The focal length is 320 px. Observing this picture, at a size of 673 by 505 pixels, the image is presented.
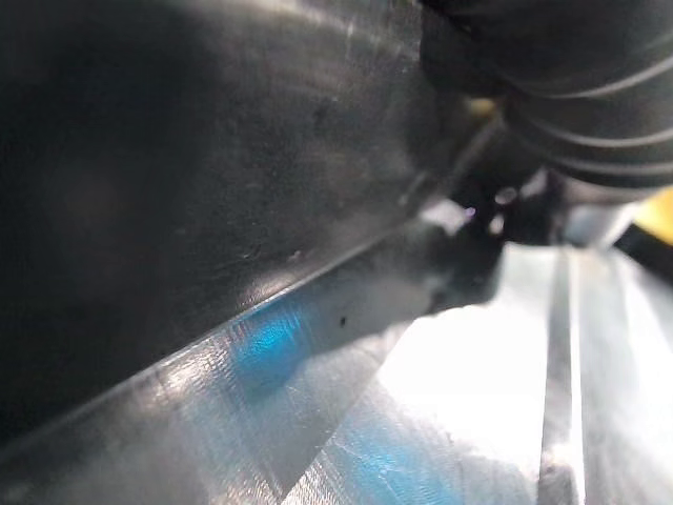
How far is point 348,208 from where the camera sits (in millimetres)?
87

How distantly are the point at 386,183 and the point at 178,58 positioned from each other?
6.2 centimetres

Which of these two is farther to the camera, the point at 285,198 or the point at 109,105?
the point at 285,198

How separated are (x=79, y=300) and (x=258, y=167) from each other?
0.03 meters

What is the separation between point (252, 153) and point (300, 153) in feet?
0.04

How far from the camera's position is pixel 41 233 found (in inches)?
1.52

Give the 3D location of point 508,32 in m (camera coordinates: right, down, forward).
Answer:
(0.025, -0.035, 0.049)

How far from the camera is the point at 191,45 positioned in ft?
0.13

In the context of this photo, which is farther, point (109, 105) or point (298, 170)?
point (298, 170)

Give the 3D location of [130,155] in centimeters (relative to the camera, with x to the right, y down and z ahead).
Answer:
(-2.8, -1.4, 4.2)

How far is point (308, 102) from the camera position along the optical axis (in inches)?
2.29

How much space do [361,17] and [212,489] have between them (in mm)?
80

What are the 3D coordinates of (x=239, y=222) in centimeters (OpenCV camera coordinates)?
(-2.0, -0.8, 6.1)

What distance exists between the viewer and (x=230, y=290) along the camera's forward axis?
0.07 metres

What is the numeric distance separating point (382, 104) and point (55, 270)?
6.5 centimetres

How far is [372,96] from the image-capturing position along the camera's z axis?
0.07 meters

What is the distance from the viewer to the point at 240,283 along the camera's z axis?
0.07 meters

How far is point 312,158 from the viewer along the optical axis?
0.07m

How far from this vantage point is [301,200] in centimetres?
7.0

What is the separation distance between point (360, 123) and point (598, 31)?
1.61 inches
